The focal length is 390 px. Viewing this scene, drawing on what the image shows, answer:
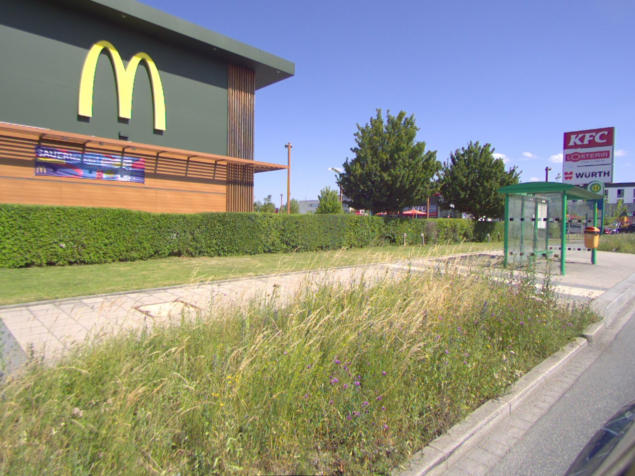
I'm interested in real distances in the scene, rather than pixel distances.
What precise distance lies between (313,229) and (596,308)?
9658 millimetres

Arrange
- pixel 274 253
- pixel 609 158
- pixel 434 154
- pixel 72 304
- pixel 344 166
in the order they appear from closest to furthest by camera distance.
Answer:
1. pixel 72 304
2. pixel 274 253
3. pixel 434 154
4. pixel 344 166
5. pixel 609 158

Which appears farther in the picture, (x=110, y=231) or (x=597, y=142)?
(x=597, y=142)

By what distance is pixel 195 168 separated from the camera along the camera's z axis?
18157 millimetres

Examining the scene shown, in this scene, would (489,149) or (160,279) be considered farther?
(489,149)

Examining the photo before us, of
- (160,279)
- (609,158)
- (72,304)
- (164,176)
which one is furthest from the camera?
(609,158)

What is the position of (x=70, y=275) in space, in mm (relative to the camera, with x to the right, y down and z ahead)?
(-5250, 759, 8118)

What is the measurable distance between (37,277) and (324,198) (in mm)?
37184

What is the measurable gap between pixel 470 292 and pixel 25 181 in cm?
1498

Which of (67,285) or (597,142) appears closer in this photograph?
(67,285)

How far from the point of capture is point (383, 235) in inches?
751

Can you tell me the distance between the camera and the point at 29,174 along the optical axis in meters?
13.5

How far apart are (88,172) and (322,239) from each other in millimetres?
9441

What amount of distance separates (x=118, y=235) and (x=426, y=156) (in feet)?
49.9

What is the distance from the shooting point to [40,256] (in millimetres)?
9019

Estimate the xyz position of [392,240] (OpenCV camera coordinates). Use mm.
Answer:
(3678, 92, 19550)

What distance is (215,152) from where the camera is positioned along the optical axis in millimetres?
18848

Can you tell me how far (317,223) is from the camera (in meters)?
15.3

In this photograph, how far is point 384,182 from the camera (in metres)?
18.4

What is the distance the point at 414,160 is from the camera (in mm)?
18353

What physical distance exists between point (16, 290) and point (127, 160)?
1063 cm

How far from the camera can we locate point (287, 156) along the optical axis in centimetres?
2353

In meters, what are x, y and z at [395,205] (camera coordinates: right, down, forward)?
(3.89, -1.59, 20.02)
